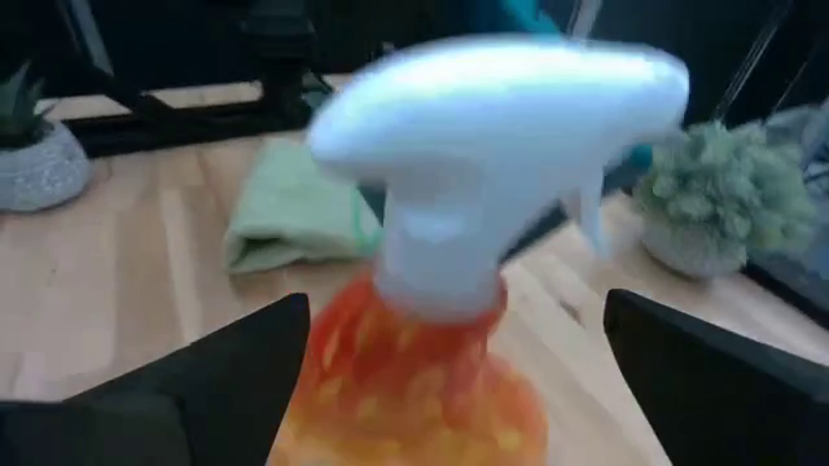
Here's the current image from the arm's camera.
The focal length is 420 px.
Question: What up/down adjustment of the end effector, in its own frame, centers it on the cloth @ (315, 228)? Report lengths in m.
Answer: Move 0.077 meters down.

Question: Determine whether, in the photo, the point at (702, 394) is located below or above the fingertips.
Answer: In the photo, the point at (702, 394) is below the fingertips.

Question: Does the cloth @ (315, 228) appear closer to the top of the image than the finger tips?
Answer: Yes.

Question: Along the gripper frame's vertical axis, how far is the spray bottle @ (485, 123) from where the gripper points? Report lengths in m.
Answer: Shift 0.044 meters up.

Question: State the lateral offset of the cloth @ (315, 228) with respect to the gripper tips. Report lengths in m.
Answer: Best guess: 0.107 meters left.

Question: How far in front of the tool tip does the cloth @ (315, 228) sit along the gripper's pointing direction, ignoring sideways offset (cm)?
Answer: About 27.7 centimeters, forward only.

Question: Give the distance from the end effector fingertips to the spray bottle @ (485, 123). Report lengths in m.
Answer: I estimate 0.051 meters.

